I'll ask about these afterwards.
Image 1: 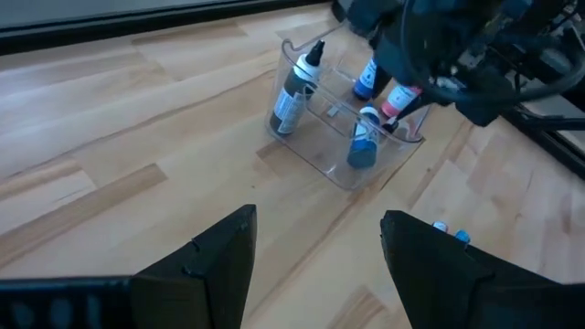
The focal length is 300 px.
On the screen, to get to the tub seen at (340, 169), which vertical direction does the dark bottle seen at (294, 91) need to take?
down
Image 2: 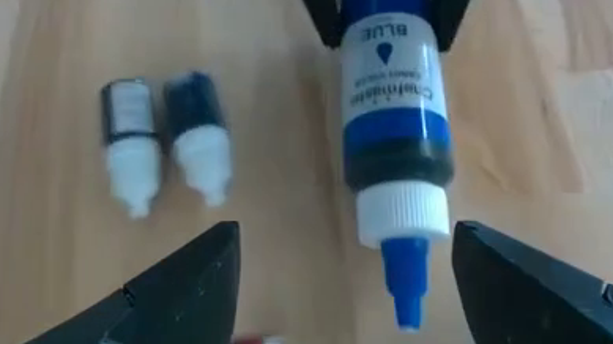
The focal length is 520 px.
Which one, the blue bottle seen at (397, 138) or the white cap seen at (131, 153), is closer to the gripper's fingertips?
blue bottle
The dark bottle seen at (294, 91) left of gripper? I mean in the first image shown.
yes
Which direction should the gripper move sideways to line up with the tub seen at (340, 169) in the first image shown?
right
